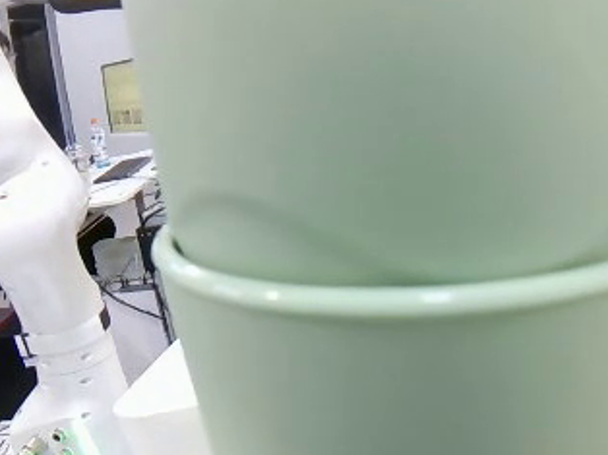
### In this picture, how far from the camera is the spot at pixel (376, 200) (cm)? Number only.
6.4

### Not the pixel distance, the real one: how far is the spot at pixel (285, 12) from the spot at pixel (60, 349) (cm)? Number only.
84.5

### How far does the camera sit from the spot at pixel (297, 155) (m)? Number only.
0.065

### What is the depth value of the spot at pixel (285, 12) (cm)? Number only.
6.1

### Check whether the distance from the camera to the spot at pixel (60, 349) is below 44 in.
Yep

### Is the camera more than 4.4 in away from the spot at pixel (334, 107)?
Nope

